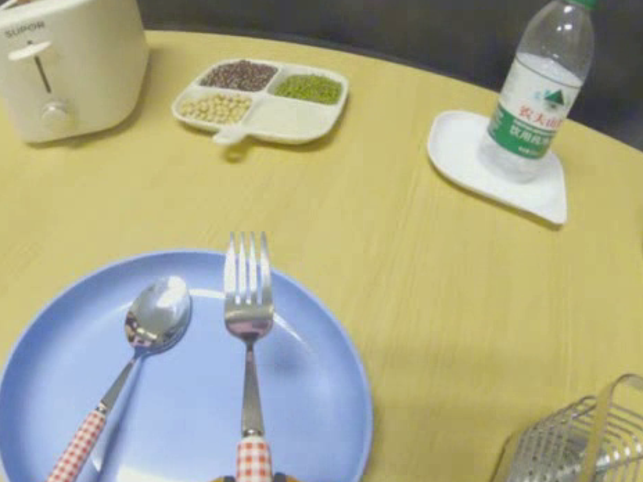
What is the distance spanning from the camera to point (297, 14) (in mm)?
595

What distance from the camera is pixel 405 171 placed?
396 millimetres

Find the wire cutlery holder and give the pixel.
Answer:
[591, 481]

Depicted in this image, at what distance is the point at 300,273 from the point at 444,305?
10.3cm

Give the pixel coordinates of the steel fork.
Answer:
(248,370)

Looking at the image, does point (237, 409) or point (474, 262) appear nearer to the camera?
point (237, 409)

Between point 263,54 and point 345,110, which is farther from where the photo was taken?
point 263,54

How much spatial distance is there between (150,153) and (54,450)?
0.995 feet

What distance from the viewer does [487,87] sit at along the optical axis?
1.960 ft

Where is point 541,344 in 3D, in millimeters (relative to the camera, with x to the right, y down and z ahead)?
(158, 77, 288)

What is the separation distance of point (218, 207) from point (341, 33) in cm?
42.5

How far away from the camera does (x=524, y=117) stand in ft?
1.16

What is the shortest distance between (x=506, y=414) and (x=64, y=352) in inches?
11.07

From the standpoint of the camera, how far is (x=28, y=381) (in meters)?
0.21

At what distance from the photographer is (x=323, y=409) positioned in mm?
232

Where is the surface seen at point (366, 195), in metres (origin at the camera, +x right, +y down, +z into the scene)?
(0.037, -0.043, 0.370)

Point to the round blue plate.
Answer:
[308,398]

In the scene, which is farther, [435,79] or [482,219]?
[435,79]

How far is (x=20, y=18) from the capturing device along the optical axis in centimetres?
27.7

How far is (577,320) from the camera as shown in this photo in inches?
11.97
